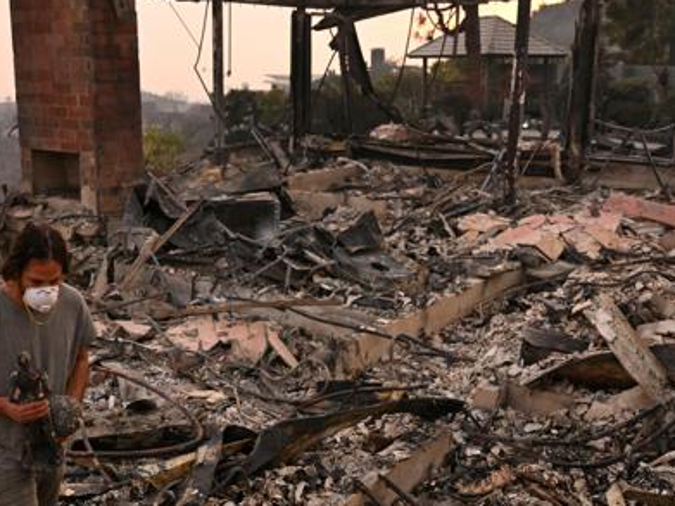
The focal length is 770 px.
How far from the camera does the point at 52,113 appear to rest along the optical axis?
10.2 m

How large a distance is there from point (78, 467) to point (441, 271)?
4.60 m

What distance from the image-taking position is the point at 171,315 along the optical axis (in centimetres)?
697

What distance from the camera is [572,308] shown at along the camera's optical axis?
7.07 meters

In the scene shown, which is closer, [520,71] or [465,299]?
[465,299]

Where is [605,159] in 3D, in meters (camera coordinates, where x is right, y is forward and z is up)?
(4.36, 13.14, 1.51)

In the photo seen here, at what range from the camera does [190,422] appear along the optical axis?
4.81m

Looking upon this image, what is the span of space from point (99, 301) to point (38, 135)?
163 inches

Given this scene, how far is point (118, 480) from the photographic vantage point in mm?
4226

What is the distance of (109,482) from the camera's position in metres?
4.21

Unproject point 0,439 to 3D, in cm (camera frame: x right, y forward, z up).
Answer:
(-122, 270, -68)

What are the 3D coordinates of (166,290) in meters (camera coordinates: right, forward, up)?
(-1.66, 7.40, -0.37)

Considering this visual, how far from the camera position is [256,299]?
24.0ft

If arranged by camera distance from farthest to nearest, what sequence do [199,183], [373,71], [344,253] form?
[373,71] → [199,183] → [344,253]

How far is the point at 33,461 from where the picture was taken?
2724 millimetres

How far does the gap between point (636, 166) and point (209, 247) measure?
7843 mm

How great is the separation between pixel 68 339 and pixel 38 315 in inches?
8.5

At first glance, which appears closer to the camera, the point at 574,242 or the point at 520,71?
the point at 574,242

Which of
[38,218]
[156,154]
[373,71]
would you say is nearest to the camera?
[38,218]

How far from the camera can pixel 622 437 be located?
5.02m

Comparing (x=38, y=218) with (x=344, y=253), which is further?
(x=38, y=218)

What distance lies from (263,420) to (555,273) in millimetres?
4213

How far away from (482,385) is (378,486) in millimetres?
1846
